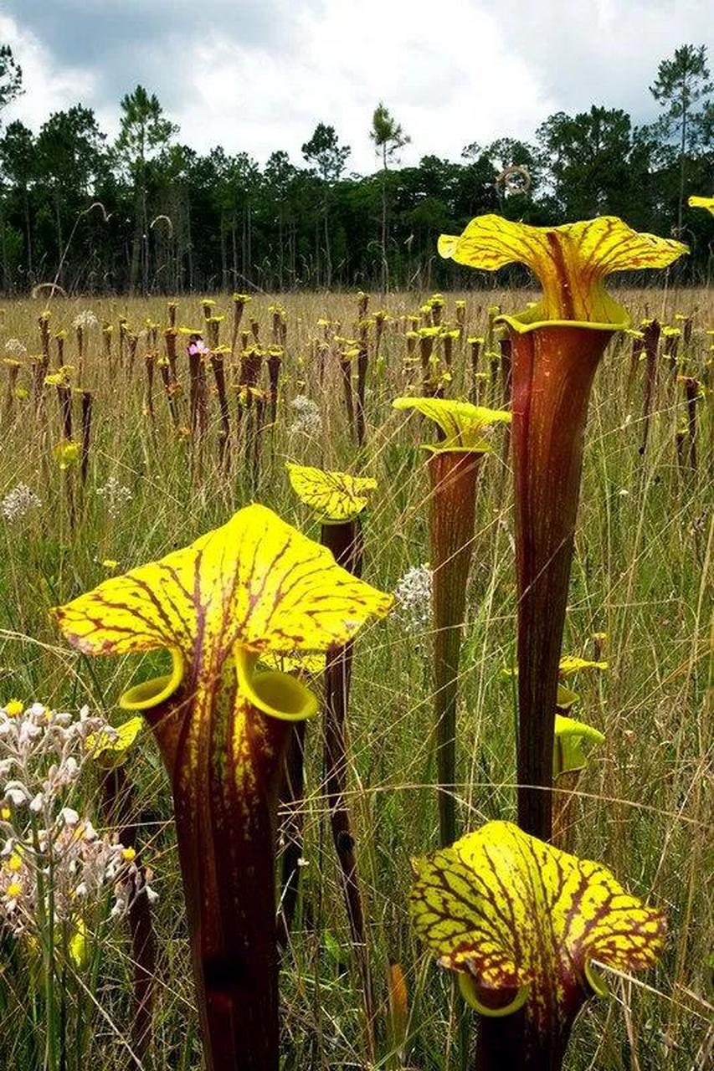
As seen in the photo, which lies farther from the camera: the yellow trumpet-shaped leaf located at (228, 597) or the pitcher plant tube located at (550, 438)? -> the pitcher plant tube
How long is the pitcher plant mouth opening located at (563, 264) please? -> about 130 mm
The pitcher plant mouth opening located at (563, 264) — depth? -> about 743 mm
